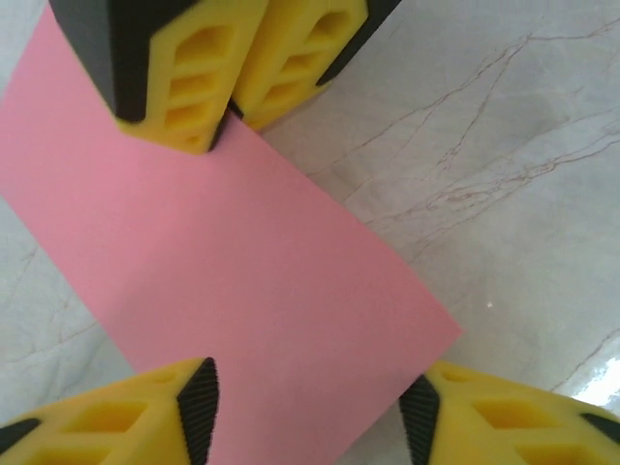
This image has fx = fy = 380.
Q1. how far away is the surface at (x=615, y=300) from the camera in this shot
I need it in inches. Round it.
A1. 4 inches

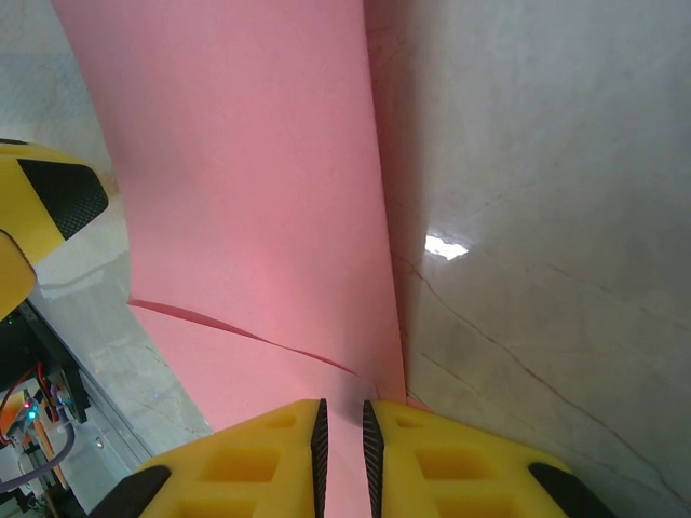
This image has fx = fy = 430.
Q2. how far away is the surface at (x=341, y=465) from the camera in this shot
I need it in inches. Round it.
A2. 4 inches

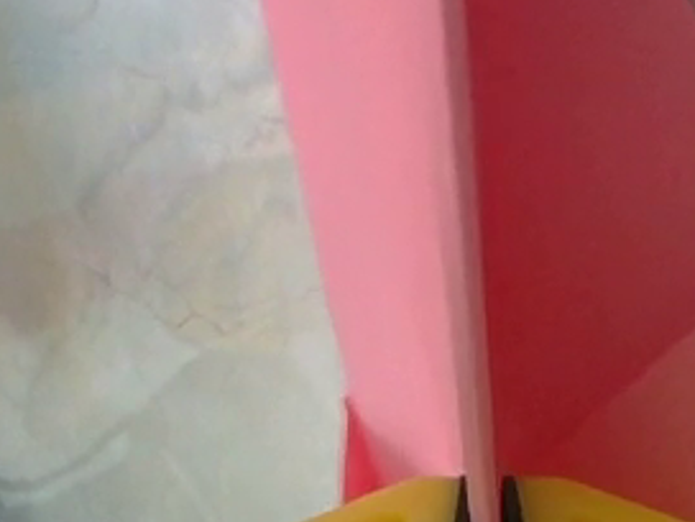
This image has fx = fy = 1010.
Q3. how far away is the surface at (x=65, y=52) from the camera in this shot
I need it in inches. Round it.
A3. 9 inches

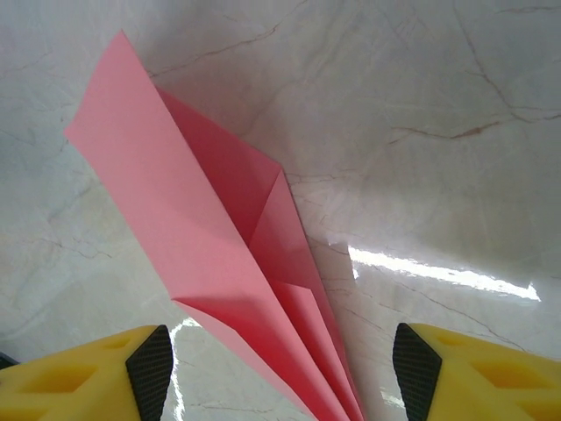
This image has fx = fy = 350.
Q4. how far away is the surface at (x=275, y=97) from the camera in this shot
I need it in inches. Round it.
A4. 5 inches

